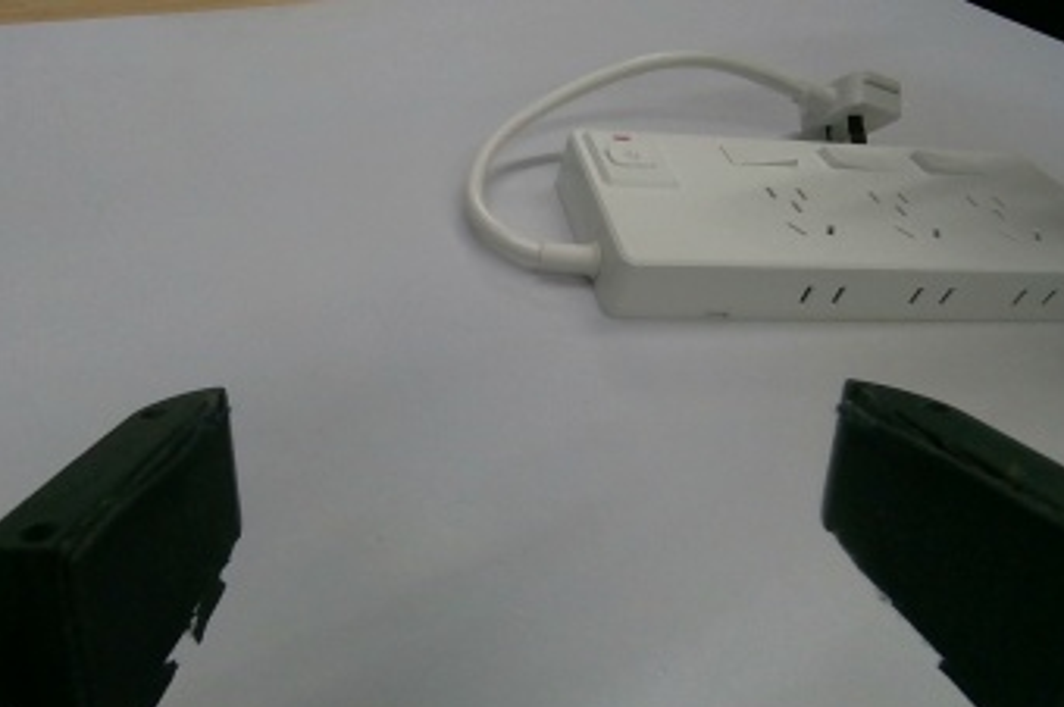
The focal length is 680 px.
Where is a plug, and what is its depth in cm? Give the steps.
Position in the image: (862, 107)
Edges: (805, 107), (899, 107)
Span in pixels = 899 - 805 = 94 px
Real span ≈ 4.2 cm
Distance = focal length · real span / span in pixels = 680 · 4.2 / 94 = 30.4 cm
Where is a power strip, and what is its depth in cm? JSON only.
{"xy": [743, 226], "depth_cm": 23.4}
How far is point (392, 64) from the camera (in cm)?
34.7
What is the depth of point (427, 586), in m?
0.158
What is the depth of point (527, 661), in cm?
14.8
